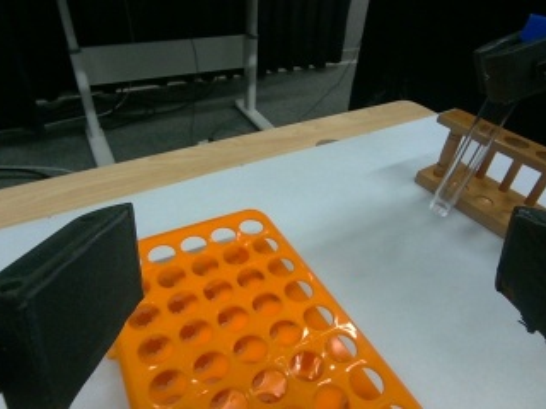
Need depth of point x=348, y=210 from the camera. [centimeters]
about 37.7cm
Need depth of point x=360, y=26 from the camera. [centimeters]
about 261.2cm
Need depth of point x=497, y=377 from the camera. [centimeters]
about 24.5cm
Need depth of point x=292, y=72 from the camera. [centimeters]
about 249.8cm
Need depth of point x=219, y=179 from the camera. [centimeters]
about 40.7cm
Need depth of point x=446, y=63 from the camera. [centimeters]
about 117.9cm
